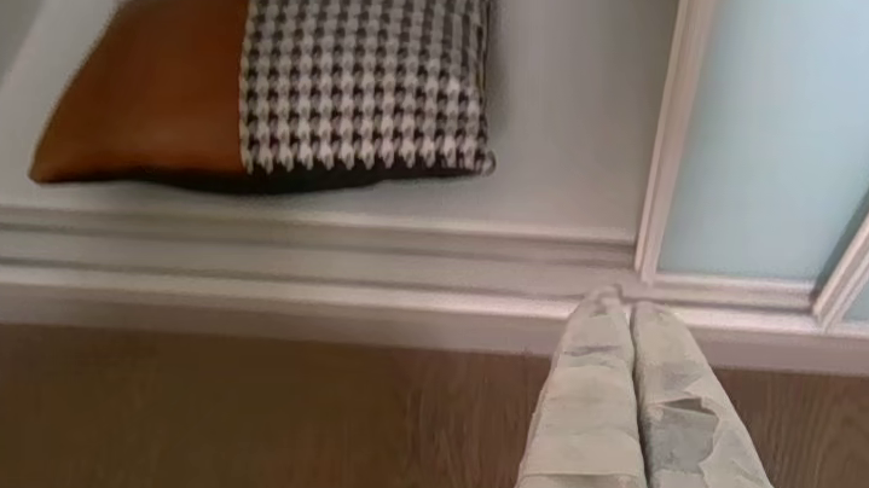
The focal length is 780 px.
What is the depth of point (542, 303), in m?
0.792
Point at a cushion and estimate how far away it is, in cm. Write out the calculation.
Location: (277, 79)
Opposite edges: (86, 59), (485, 59)
Apparent size = 485 - 86 = 399 px
Actual size ≈ 39.3 cm
Depth = focal length × actual size / apparent size = 780 × 39.3 / 399 = 76.8 cm
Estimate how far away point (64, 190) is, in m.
0.834
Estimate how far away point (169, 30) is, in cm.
76.0
